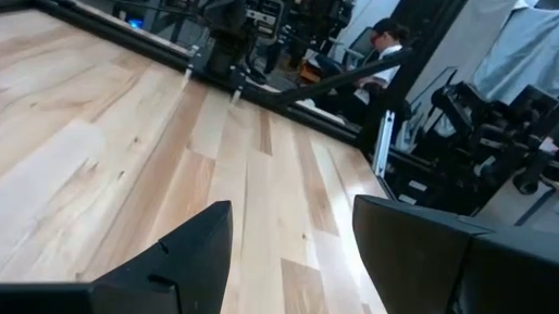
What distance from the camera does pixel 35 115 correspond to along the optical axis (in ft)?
1.197

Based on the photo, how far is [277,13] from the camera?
53.2 cm

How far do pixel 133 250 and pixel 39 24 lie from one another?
52.2cm

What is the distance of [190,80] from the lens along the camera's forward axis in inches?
27.31

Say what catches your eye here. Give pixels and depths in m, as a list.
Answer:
- table (223, 181): 0.434 m

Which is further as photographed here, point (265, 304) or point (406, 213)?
point (265, 304)

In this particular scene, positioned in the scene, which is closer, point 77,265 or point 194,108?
point 77,265

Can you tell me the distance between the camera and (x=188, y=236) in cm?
7.9

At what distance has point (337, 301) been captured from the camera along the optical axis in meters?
0.347

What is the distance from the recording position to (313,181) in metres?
0.557

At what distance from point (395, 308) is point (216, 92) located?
0.668 m

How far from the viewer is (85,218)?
11.13 inches

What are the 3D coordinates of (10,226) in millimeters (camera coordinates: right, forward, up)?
(-196, 243, -51)

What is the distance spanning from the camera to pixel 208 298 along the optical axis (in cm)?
8.1

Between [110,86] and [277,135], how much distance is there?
29.9 cm

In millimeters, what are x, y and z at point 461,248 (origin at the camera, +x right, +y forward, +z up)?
(32, 65, -16)

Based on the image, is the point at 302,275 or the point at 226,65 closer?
the point at 302,275

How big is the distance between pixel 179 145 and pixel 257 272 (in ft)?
0.691
